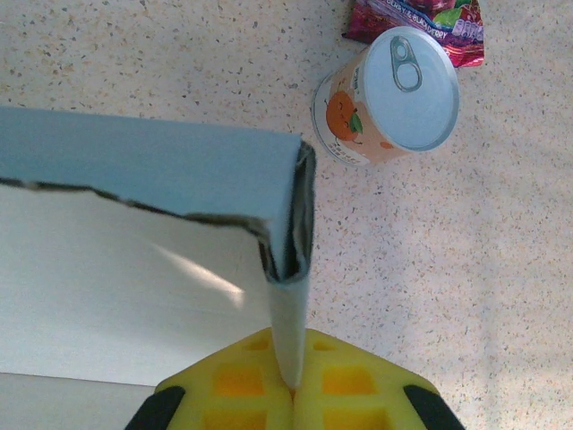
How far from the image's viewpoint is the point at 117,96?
200 mm

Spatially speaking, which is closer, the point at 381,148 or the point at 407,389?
the point at 407,389

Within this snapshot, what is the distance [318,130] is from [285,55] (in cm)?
5.7

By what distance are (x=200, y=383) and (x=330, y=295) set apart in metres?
0.20

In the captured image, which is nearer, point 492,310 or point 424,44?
point 424,44

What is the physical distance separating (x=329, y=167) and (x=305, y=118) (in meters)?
0.04

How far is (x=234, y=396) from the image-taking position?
0.202 ft

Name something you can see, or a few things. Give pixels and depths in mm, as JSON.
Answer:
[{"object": "pull-tab lid", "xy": [387, 97], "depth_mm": 203}, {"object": "box", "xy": [293, 376], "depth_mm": 65}]

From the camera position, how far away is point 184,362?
0.17 meters

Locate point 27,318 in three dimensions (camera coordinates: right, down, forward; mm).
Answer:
(-111, 42, 148)

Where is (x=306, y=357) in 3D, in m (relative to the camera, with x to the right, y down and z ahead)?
(0.004, 0.029, 0.074)

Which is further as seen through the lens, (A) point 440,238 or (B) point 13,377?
(A) point 440,238

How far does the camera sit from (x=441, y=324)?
0.975 feet

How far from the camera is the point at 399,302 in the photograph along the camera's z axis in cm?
27.9

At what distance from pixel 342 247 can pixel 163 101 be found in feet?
0.51

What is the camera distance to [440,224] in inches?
11.78

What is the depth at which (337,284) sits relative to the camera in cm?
25.6

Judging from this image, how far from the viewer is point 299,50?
248mm
